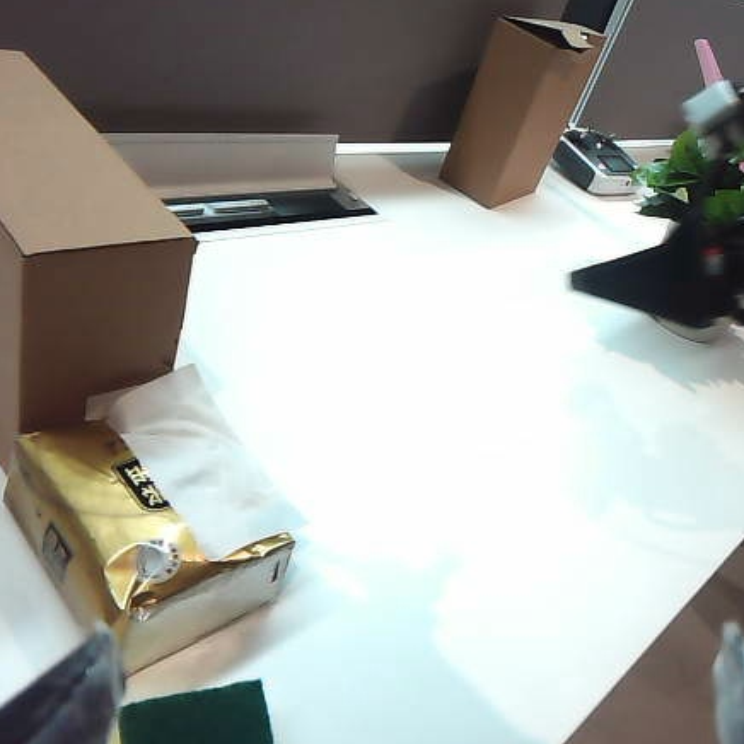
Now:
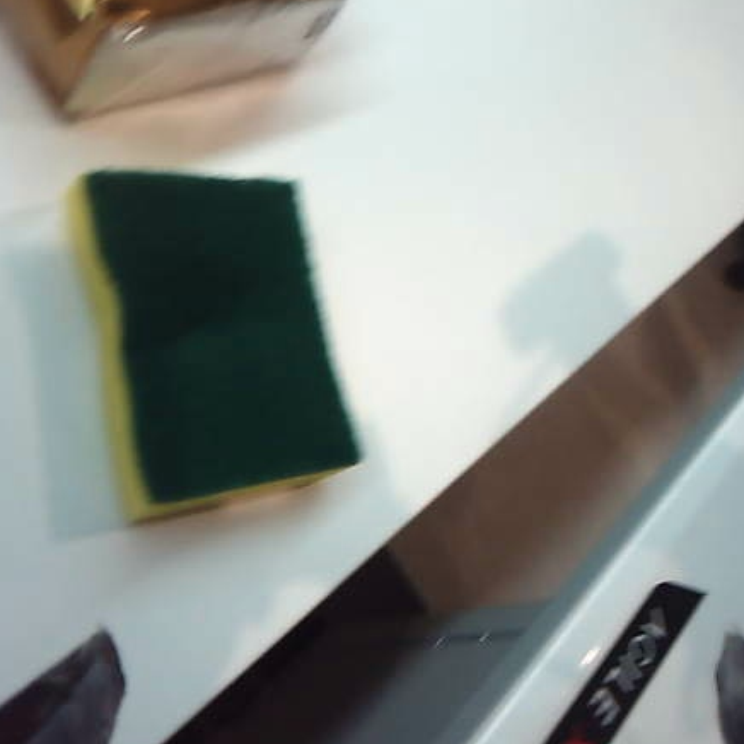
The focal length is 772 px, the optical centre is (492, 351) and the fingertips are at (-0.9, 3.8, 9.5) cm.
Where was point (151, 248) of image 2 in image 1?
out of view
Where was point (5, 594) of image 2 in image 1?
out of view
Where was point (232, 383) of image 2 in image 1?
out of view
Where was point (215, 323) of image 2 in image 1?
out of view
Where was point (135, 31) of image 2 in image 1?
[149, 612]
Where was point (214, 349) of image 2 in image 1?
out of view
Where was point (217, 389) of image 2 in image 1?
out of view
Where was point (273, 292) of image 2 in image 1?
out of view
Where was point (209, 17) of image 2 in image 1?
[196, 589]
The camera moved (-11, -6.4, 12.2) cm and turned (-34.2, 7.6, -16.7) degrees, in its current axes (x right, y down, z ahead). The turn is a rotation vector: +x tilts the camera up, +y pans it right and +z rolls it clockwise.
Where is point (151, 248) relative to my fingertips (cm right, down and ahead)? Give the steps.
In image 1: out of view, so can't triangulate
Depth by eye ~ 23.4 cm
Right of the camera = (x - centre x) * depth / focal length = (151 - 492) * 23.4 / 772 = -10.3 cm
Down from the camera = (y - centre y) * depth / focal length = (248 - 351) * 23.4 / 772 = -3.1 cm
From the fingertips = (right, down, depth) - fingertips = (-10.3, -3.1, 23.4) - (-0.9, 3.8, 9.5) = (-9.4, -6.9, 13.9) cm
If I closed now, would that point be between the fingertips? no
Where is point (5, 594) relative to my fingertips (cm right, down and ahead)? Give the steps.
In image 1: out of view, so can't triangulate
Depth by eye ~ 21.5 cm
Right of the camera = (x - centre x) * depth / focal length = (5 - 492) * 21.5 / 772 = -13.6 cm
Down from the camera = (y - centre y) * depth / focal length = (594 - 351) * 21.5 / 772 = 6.8 cm
From the fingertips = (right, down, depth) - fingertips = (-13.6, 6.8, 21.5) - (-0.9, 3.8, 9.5) = (-12.7, 3.0, 12.0) cm
If I closed now, would that point be between the fingertips? no
